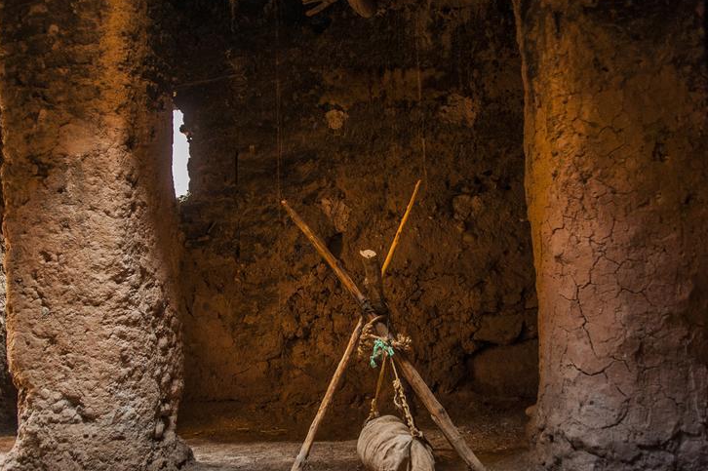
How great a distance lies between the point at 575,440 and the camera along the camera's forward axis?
331 cm

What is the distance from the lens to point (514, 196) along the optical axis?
5.27 metres

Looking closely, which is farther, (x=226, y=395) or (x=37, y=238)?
(x=226, y=395)

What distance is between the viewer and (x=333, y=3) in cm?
552

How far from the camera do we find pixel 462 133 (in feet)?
17.6

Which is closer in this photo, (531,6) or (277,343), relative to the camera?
(531,6)

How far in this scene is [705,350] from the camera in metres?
3.25

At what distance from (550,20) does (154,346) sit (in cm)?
234

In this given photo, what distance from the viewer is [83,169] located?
11.2 ft

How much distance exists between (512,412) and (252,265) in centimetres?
206

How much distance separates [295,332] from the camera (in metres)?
5.39

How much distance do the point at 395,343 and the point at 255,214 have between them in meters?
2.32

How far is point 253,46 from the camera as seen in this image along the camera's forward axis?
18.5ft

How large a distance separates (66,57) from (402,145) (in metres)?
2.55

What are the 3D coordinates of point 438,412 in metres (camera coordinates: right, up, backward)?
(0.38, -0.79, -3.42)

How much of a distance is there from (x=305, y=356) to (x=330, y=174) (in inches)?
51.5

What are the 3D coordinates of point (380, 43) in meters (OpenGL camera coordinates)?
(0.19, 1.37, -5.48)

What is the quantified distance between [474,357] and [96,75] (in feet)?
10.3

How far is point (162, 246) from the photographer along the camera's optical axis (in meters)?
3.67

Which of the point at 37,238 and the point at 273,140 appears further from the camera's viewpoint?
the point at 273,140

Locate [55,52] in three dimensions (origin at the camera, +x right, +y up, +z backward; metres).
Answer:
(-1.39, 0.85, -3.49)
